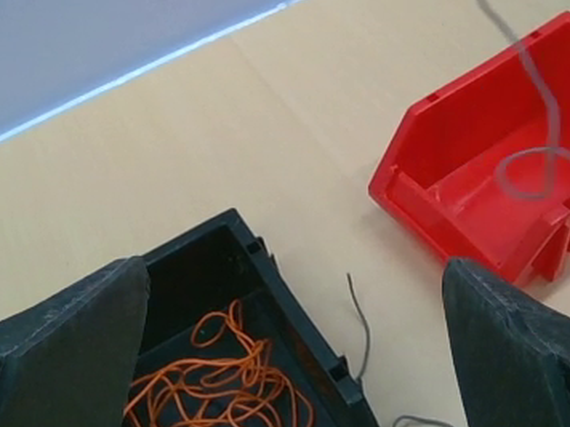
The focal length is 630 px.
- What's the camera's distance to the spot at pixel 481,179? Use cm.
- 43.7 cm
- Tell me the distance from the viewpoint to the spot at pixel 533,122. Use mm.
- 453 mm
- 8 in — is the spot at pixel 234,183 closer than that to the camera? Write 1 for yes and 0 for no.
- 0
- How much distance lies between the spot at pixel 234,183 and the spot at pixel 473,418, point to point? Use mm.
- 373 mm
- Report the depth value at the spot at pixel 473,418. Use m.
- 0.122 m
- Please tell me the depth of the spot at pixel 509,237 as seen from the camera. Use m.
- 0.405 m
